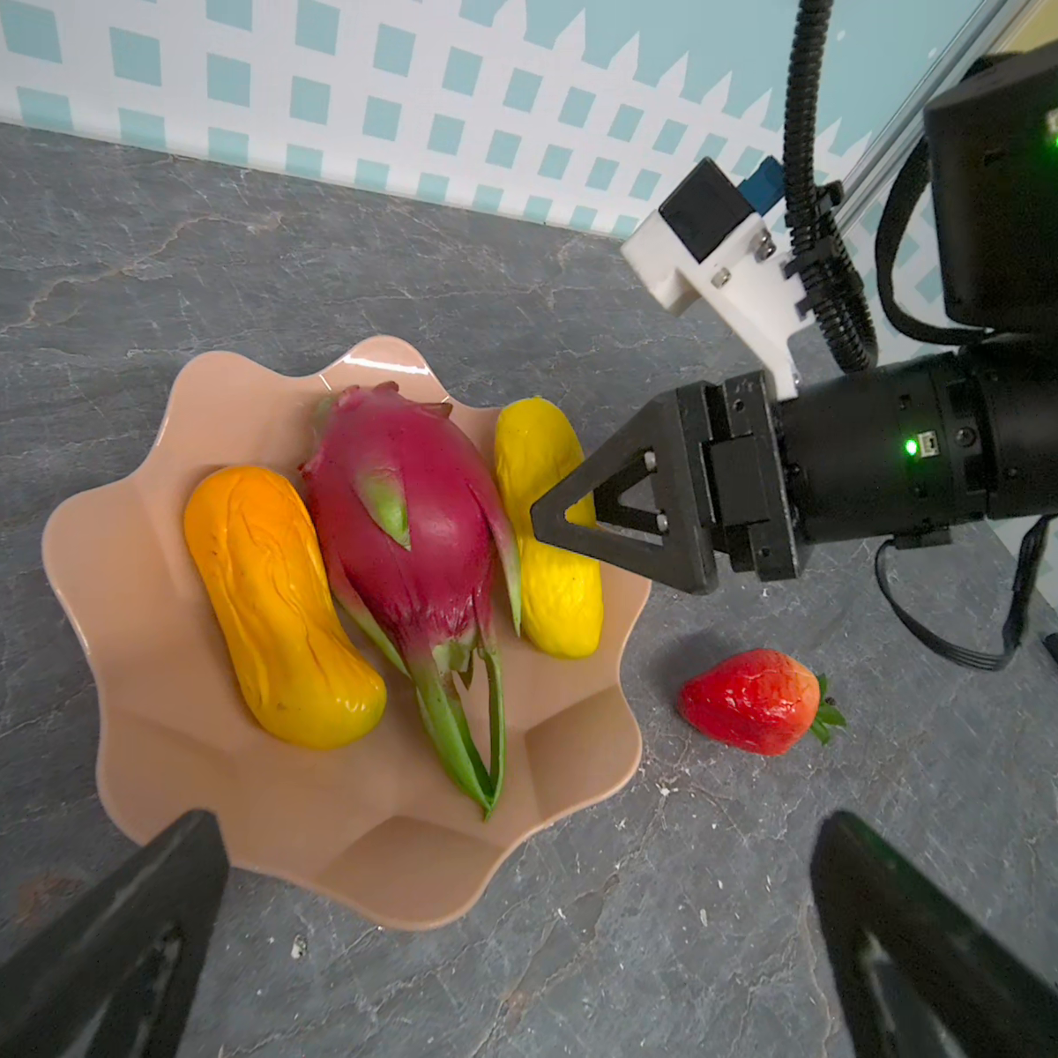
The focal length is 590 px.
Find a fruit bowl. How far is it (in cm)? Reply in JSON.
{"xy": [353, 821], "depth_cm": 22.7}
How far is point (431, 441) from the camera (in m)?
0.264
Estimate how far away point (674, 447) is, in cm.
20.8
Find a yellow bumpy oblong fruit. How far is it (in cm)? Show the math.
Position in the image: (312, 689)
Edges: (216, 473), (338, 746)
Apparent size = sqrt((338 - 216)^2 + (746 - 473)^2) = 299 px
Physical size ≈ 11.7 cm
Depth = focal length * physical size / apparent size = 590 * 11.7 / 299 = 23.1 cm
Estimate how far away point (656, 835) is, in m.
0.304
